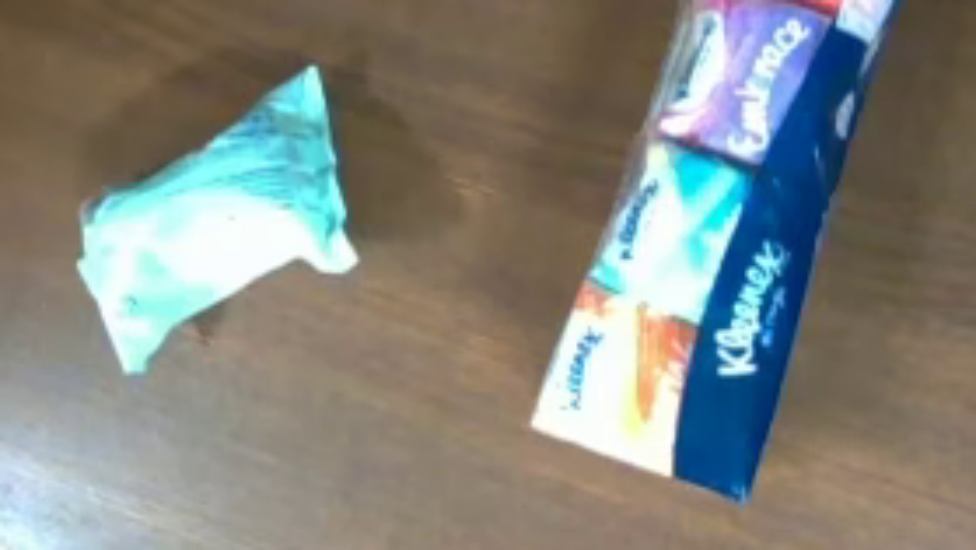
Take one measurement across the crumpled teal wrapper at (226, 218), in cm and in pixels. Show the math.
Actual span ≈ 10.8 cm
Edges: (89, 286), (337, 164)
Apparent span = √((337 - 89)² + (286 - 164)²) = 276 px
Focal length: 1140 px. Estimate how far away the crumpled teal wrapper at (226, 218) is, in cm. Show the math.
Distance from the camera = focal length × actual span / apparent span = 1140 × 10.8 / 276 = 44.6 cm
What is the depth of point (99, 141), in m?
0.483
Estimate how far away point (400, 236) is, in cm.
45.1
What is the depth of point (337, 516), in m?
0.444
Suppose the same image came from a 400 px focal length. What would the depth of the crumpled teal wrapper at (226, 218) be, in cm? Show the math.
Distance from the camera = focal length × actual span / apparent span = 400 × 10.8 / 276 = 15.7 cm
